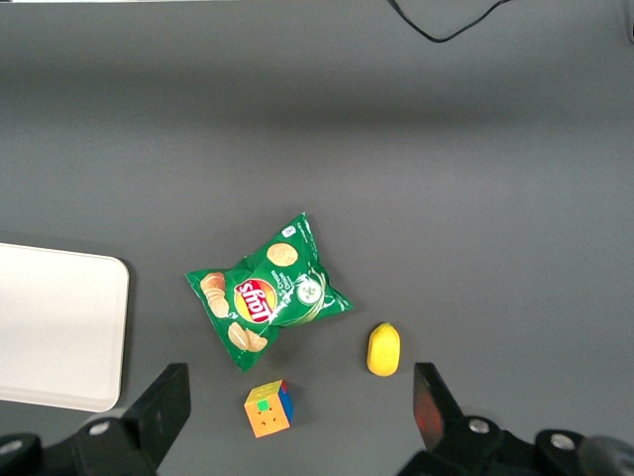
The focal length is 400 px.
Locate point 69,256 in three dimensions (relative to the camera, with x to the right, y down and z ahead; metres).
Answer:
(-0.382, 0.032, 0.598)

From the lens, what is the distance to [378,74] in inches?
22.82

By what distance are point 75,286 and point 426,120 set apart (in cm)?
58.5

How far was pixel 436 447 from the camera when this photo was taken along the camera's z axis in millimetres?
95

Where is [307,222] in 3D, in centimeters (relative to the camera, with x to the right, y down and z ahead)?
(-2.3, -1.9, 59.2)

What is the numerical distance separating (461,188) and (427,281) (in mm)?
148

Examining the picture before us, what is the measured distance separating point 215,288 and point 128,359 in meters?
0.20

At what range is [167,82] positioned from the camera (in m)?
0.58

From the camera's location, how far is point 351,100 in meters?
0.58

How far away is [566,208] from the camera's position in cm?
59.2

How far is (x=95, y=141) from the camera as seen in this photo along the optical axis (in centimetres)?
59.0

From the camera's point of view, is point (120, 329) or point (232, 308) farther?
point (120, 329)

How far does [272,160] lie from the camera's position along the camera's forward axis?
592 millimetres

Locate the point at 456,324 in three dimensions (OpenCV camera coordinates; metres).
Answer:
(0.204, 0.138, 0.605)

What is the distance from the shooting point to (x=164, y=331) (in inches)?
24.18

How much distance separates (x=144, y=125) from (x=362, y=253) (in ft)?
1.24

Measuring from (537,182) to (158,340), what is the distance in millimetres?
627

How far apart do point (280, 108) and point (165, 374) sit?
20.13 inches

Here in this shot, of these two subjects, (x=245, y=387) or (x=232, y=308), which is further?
(x=245, y=387)

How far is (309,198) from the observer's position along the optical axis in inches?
23.41
